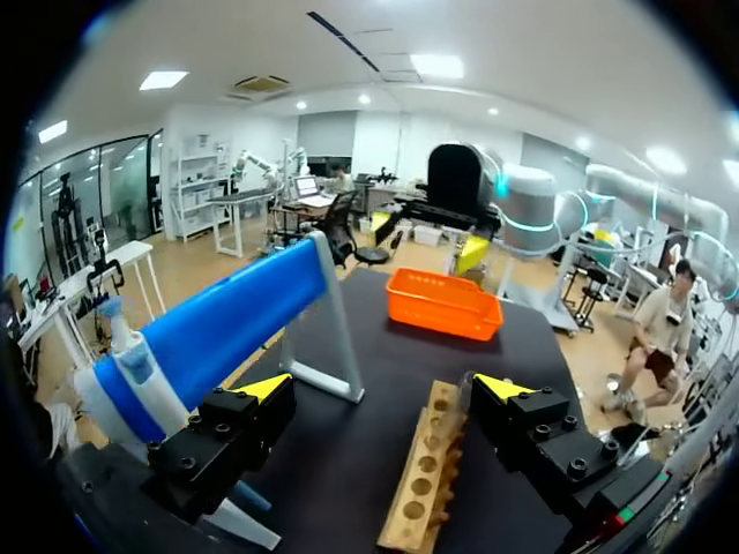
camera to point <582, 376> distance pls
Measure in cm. It's roughly 139.5 cm from the lens.
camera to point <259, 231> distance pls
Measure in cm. It's roughly 369.5 cm from the lens.
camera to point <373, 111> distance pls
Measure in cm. It's roughly 444.2 cm from the lens.
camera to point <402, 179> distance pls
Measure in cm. It's roughly 494.4 cm from the lens.
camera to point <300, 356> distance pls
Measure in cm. It's roughly 46.4 cm from the lens.
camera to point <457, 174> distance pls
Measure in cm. It's roughly 25.8 cm from the lens.
